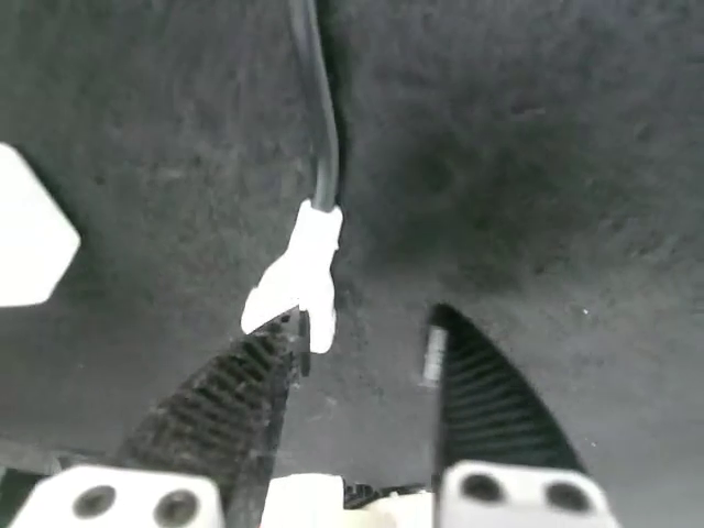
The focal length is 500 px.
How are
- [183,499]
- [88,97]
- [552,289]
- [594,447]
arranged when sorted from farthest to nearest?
[594,447], [552,289], [88,97], [183,499]

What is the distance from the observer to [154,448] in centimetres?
8.4

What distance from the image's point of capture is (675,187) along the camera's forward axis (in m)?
0.106

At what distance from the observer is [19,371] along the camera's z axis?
17.3 cm

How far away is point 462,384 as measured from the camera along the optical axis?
0.329 ft

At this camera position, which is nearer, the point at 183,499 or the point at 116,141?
the point at 183,499

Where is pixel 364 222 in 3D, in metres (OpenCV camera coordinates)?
(0.004, -0.008, 0.116)

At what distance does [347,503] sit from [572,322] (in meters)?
0.145

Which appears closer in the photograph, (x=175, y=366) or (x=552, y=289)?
(x=552, y=289)

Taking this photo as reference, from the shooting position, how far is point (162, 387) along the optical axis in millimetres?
179

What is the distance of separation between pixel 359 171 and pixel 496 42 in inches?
1.40

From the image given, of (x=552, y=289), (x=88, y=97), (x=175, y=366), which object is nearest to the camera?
(x=88, y=97)

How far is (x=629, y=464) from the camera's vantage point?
21.4cm

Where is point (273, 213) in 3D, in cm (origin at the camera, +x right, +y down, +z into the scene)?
(-1.7, -1.0, 11.5)

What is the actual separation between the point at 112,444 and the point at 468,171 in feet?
0.651

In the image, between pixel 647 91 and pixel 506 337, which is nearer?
pixel 647 91

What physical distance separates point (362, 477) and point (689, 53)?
21.1 cm

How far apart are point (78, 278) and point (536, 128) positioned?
0.119 meters

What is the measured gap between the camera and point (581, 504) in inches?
2.92

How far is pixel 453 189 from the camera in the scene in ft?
0.355

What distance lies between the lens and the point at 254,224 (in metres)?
0.118

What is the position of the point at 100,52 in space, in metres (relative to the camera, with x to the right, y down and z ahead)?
(-0.043, -0.036, 0.089)

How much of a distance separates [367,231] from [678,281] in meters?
0.081
